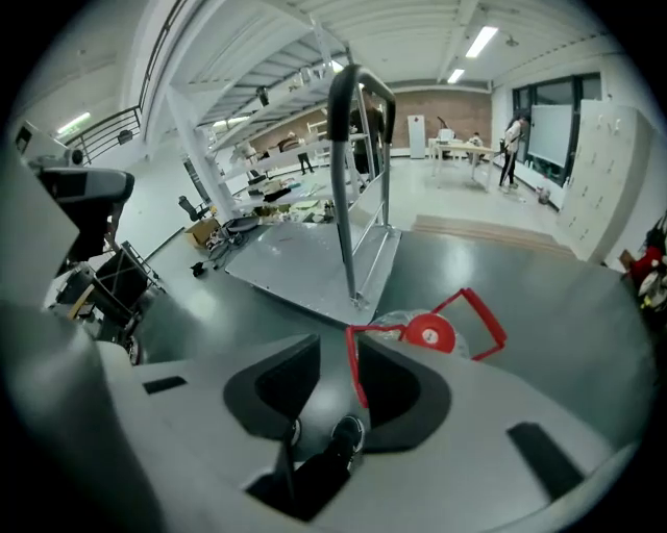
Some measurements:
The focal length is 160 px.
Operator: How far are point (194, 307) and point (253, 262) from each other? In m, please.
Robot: 0.794 m
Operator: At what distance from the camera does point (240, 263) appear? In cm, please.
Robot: Estimated at 101.6 cm.
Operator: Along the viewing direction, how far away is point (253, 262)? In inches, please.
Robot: Around 38.6 in.
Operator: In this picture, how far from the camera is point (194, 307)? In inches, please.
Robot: Roughly 42.1 in.
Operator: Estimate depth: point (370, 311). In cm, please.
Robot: Somewhere near 56.3 cm.
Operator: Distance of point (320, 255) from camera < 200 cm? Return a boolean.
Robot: true
